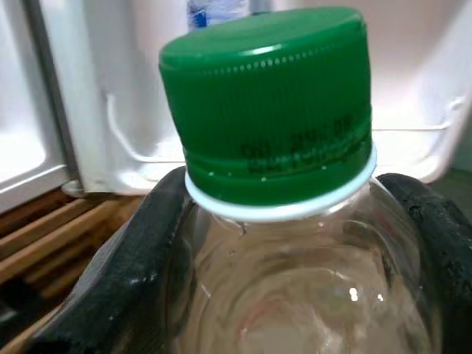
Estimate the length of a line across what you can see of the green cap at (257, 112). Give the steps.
Physical size ≈ 3.5 cm
Edges: (176, 127), (369, 92)
Size in the image = √((369 - 176)² + (127 - 92)²) = 196 px
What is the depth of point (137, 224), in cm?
6.4
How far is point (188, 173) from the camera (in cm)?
6.8
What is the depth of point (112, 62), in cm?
26.0
